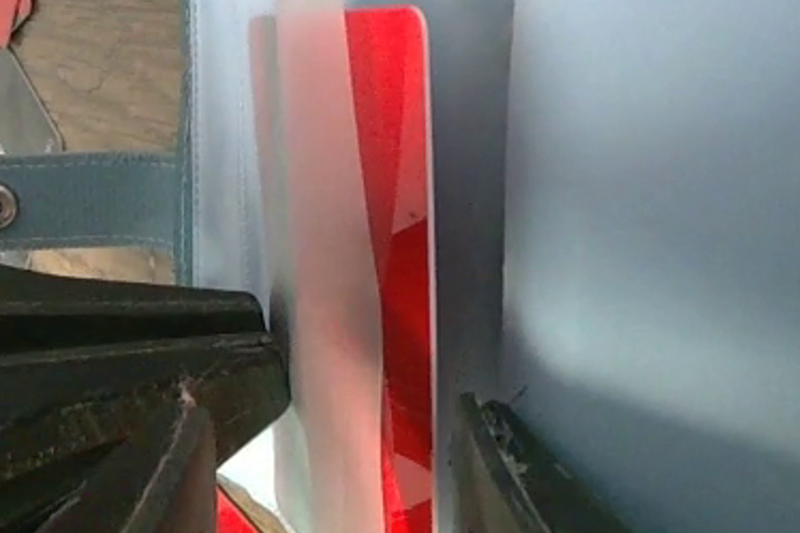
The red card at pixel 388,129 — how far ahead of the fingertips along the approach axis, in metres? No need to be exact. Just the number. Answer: 0.02
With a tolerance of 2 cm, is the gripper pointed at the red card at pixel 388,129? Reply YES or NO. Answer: NO
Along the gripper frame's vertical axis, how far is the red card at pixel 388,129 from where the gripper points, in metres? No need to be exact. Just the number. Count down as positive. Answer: -0.03
